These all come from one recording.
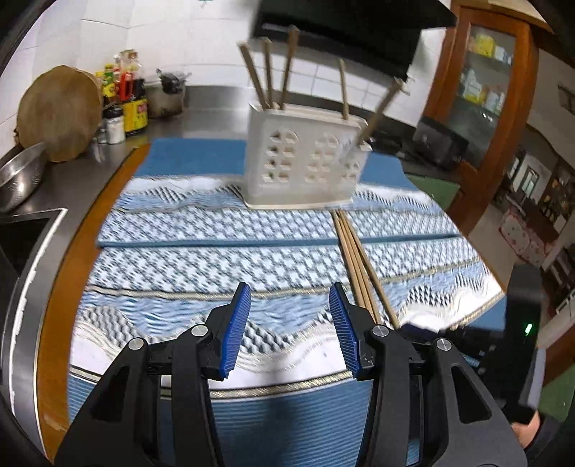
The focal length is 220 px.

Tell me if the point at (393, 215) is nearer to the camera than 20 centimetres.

No.

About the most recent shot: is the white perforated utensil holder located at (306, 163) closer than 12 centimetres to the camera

No.

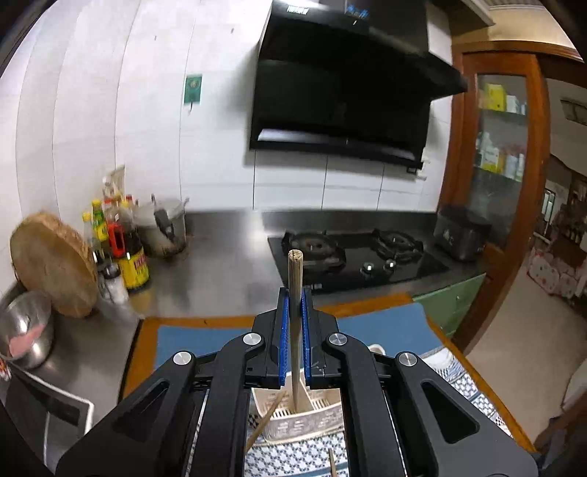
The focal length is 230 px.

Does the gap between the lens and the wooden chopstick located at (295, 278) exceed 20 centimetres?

No.

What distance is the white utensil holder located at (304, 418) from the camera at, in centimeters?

21.3

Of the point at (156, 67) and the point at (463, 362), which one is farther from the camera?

point at (156, 67)

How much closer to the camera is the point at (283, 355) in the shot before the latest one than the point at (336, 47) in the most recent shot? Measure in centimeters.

41.1

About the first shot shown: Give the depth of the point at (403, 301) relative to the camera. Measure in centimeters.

24.2

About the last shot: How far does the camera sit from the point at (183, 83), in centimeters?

68.7

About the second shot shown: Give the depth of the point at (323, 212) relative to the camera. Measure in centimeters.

107.2

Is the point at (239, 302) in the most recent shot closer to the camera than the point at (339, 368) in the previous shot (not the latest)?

No.

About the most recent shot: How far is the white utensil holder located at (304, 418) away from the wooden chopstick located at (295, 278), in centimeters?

22.8

